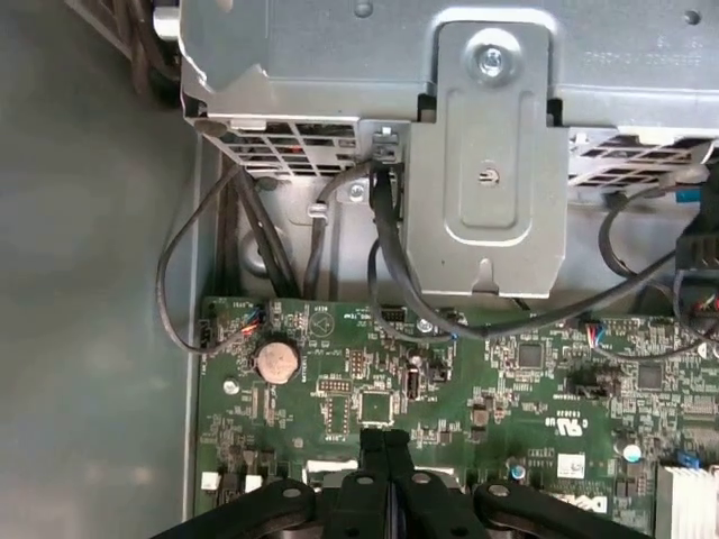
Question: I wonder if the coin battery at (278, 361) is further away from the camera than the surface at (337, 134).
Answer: Yep.

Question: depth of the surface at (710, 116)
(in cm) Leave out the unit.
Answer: 13.5

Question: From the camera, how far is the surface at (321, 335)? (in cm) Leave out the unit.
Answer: 21.9

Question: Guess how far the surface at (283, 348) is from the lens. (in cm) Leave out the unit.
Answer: 21.4

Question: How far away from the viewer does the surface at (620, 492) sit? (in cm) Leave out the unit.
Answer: 21.4

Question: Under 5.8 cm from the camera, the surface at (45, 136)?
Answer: Nope.

